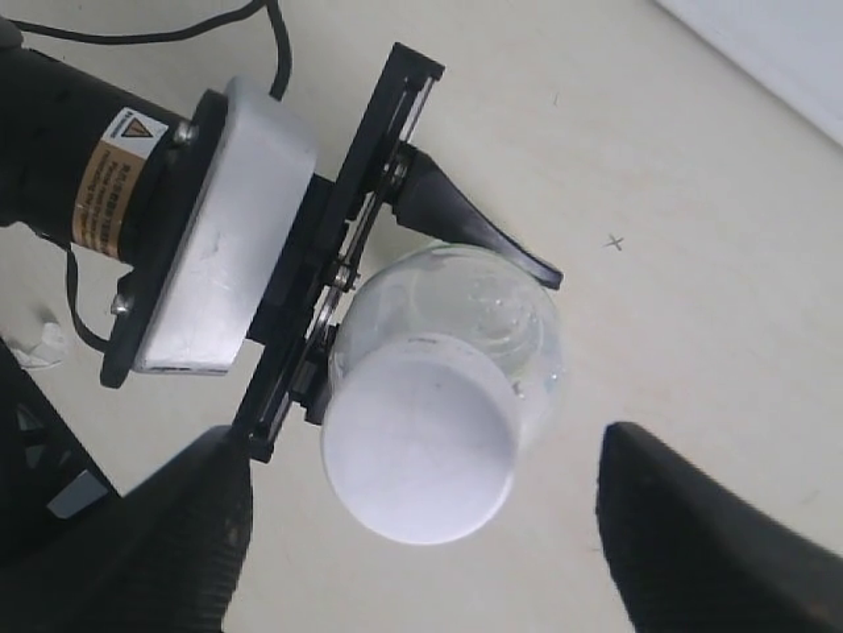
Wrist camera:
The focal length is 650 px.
Question: Compute the lateral displacement of the cap at (418, 455) from the center of the fingertips. I need it in millimeters.
Answer: left by 2

Question: What advance is still needed to bring the fingertips level with the cap at (418, 455)? I need it in millimeters.
Answer: 7

